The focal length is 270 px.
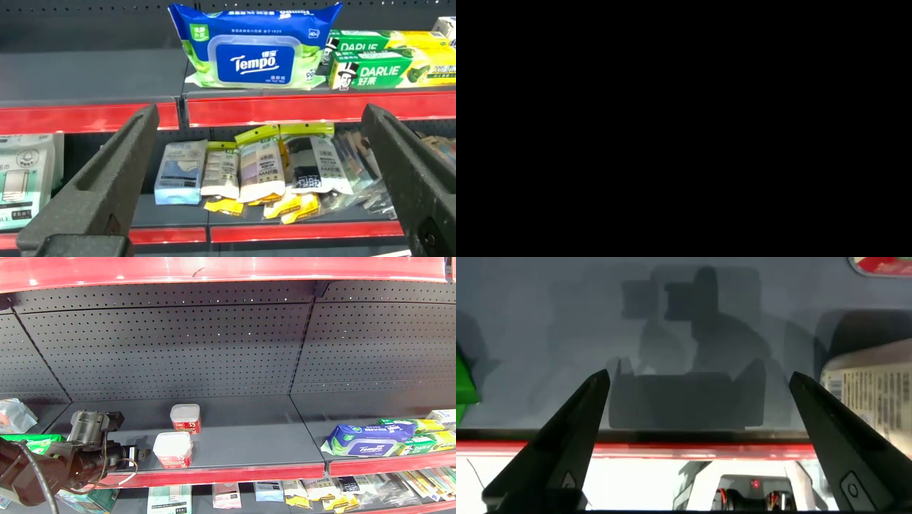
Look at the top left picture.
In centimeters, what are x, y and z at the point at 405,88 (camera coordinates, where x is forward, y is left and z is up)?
(36.1, -24.8, 5.5)

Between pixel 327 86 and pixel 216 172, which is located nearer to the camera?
pixel 327 86

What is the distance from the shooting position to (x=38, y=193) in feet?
2.253

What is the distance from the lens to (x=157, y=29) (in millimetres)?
527

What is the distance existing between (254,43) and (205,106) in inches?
4.24

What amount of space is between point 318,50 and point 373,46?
0.419 ft

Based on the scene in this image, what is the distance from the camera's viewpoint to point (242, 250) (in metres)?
0.743

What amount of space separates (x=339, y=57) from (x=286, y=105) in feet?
0.308

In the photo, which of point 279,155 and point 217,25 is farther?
point 279,155

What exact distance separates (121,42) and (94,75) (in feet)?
0.357

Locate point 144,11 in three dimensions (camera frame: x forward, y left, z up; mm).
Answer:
(567, 177, 248)

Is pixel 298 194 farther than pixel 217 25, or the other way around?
pixel 298 194

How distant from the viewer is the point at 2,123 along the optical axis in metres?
0.381

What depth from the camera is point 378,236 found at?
747 mm

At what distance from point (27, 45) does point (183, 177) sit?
17.29 inches

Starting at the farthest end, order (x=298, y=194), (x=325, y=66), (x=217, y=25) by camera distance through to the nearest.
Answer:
(x=298, y=194) → (x=325, y=66) → (x=217, y=25)

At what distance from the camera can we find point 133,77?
409 millimetres

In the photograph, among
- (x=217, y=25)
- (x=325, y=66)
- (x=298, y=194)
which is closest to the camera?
(x=217, y=25)

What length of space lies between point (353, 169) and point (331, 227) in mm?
174

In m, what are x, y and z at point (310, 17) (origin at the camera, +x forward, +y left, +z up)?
(0.298, -0.094, 0.127)

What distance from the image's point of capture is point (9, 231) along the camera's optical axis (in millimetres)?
675

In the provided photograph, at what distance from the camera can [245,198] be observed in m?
0.693

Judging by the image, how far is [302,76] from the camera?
34.2 cm
